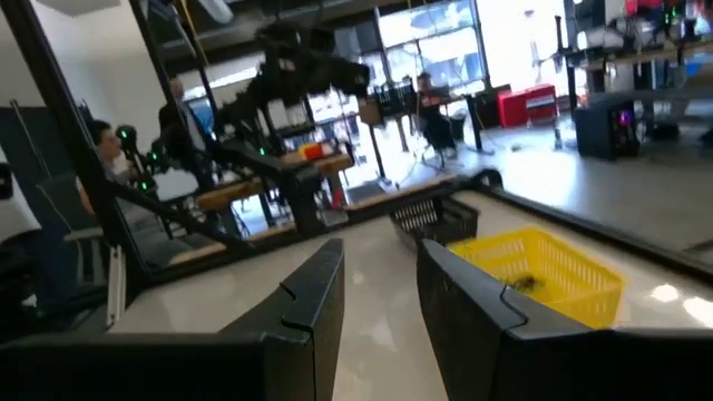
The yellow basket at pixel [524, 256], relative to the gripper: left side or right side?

Right.

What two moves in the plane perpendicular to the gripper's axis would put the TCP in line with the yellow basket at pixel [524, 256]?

Right by 7.6 inches, down by 6.2 inches.

